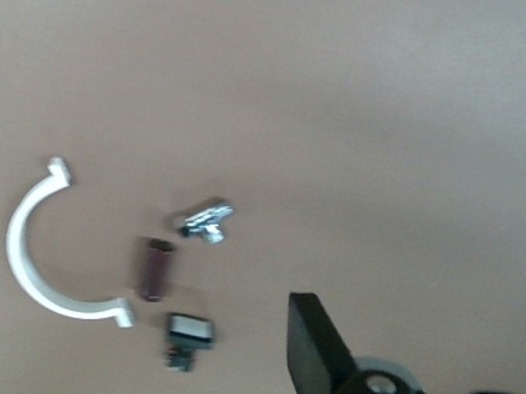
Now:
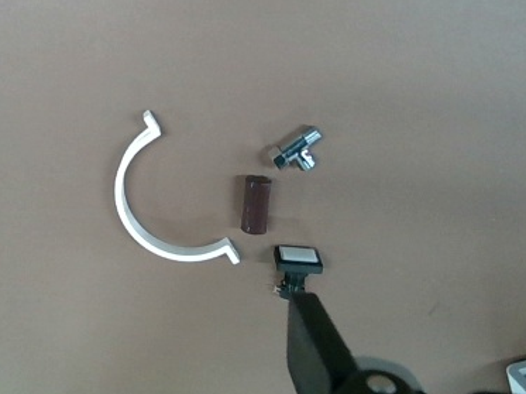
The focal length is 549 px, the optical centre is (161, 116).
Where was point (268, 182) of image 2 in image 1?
[171, 250]
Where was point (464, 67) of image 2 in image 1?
[384, 165]
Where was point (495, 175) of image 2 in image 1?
[398, 276]
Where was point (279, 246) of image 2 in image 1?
[173, 314]
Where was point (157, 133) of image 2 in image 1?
[66, 182]
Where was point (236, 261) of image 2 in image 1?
[126, 325]
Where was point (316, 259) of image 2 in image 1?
[207, 333]
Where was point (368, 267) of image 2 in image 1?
[260, 348]
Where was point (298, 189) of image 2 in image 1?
[200, 260]
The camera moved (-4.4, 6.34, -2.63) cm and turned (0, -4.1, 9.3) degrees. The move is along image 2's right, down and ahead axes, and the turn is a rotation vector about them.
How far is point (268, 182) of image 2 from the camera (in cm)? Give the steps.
Same point in image 1: (171, 250)
Lens distortion: small
Corrected for the turn = (171, 250) rotated by (0, 4.1, -9.3) degrees = (232, 244)
Parallax in y = 244 - 182 = 62 px
Pixels from centre = 244 - 116 = 128 px
Depth = (focal length * move down - pixels from centre * move ahead) / parallax = (549 * 6.34 - 128 * (-2.63)) / 62 = (3480.66 - (-336.64)) / 62 = 3817.3 / 62 = 61.6 cm
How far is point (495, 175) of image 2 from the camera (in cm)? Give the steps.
Same point in image 1: (398, 276)
Lens distortion: small
Corrected for the turn = (398, 276) rotated by (0, 4.1, -9.3) degrees = (470, 237)
Parallax in y = 237 - 175 = 62 px
Pixels from centre = 237 - 116 = 121 px
Depth = (focal length * move down - pixels from centre * move ahead) / parallax = (549 * 6.34 - 121 * (-2.63)) / 62 = (3480.66 - (-318.23)) / 62 = 3798.89 / 62 = 61.3 cm
